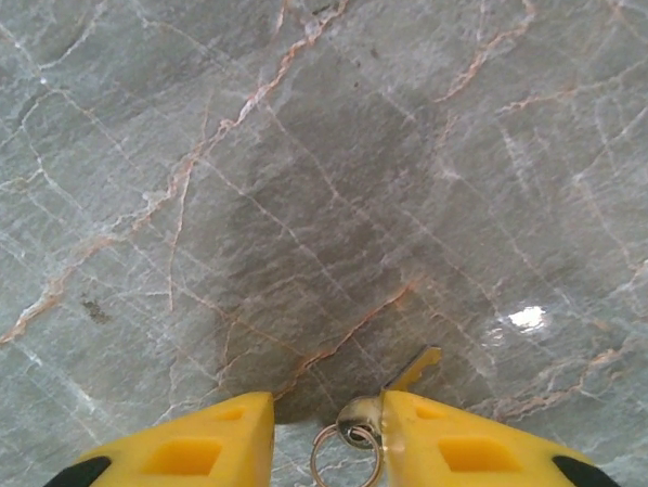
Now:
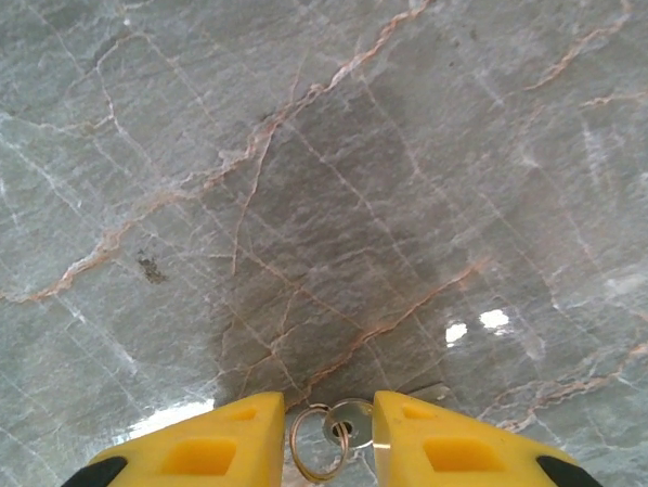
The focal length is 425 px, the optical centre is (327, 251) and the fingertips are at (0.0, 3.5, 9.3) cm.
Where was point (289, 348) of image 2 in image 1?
[234, 378]
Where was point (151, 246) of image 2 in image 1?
[92, 289]
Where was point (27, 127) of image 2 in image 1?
out of view
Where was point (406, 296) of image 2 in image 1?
[343, 320]
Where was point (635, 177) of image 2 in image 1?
[567, 179]
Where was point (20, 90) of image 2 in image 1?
out of view
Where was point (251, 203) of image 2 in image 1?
[179, 240]
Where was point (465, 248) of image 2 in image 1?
[396, 268]
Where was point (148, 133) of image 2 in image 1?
[76, 183]
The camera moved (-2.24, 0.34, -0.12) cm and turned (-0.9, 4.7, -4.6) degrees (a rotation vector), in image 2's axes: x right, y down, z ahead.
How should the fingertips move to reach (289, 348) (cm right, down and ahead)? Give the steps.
Same point in image 1: (234, 378)
Lens distortion: small
Without the rotation = (234, 378) rotated by (0.9, -4.7, 4.6) degrees = (187, 364)
Disparity in x = 187 − 289 = -102 px
Pixels from centre = 187 − 327 = -140 px
Depth = (focal length × move right − pixels from centre × move ahead) ÷ disparity = (425 × (-2.24) − (-140) × (-0.12)) ÷ (-102) = (-952 − 16.8) ÷ (-102) = -968.8 ÷ (-102) = 9.5 cm
Right of the camera = (x − centre x) × depth ÷ focal length = (289 − 327) × 9.5 ÷ 425 = -0.8 cm
Down from the camera = (y − centre y) × depth ÷ focal length = (348 − 251) × 9.5 ÷ 425 = 2.2 cm
From the fingertips = (right, down, depth) − fingertips = (-0.8, 2.2, 9.5) − (0.0, 3.5, 9.3) = (-0.8, -1.3, 0.2) cm
If I closed now, would that point be between the fingertips? maybe
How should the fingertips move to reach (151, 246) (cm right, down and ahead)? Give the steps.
Same point in image 1: (92, 289)
Lens distortion: small
Without the rotation = (92, 289) rotated by (0.9, -4.7, 4.6) degrees = (42, 263)
Disparity in x = 42 − 151 = -109 px
Pixels from centre = 42 − 327 = -285 px
Depth = (focal length × move right − pixels from centre × move ahead) ÷ disparity = (425 × (-2.24) − (-285) × (-0.12)) ÷ (-109) = (-952 − 34.2) ÷ (-109) = -986.2 ÷ (-109) = 9.0 cm
Right of the camera = (x − centre x) × depth ÷ focal length = (151 − 327) × 9.0 ÷ 425 = -3.7 cm
Down from the camera = (y − centre y) × depth ÷ focal length = (246 − 251) × 9.0 ÷ 425 = -0.1 cm
From the fingertips = (right, down, depth) − fingertips = (-3.7, -0.1, 9.0) − (0.0, 3.5, 9.3) = (-3.7, -3.6, -0.3) cm
If I closed now, would that point be between the fingertips? no
